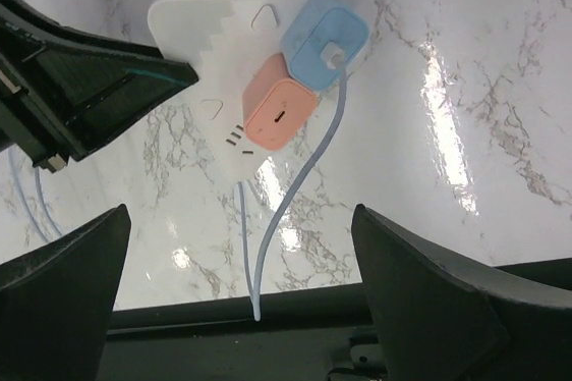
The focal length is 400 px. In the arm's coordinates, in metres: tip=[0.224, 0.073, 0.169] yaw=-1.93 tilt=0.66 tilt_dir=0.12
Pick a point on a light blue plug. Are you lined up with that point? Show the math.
Light blue plug: pixel (324, 21)
Where the gripper would land if it went straight down: (314, 130)
Error right in the picture ≈ 0.013 m
Error up in the picture ≈ 0.072 m
Picture right, in the arm's axes = (cos(yaw), sin(yaw)) = (cos(-1.93), sin(-1.93)) = (-0.352, -0.936)
Picture up, in the arm's axes = (-sin(yaw), cos(yaw)) = (0.936, -0.352)
Move = error right × picture right + error up × picture up = 0.013 × (-0.352, -0.936) + 0.072 × (0.936, -0.352) = (0.063, -0.038) m
Target = tip + move = (0.224, 0.073) + (0.063, -0.038) = (0.287, 0.035) m
Length of the move = √(0.063² + (-0.038)²) = 0.074 m
Lined up (within 0.02 m)? 0.074 ≥ 0.02, so no
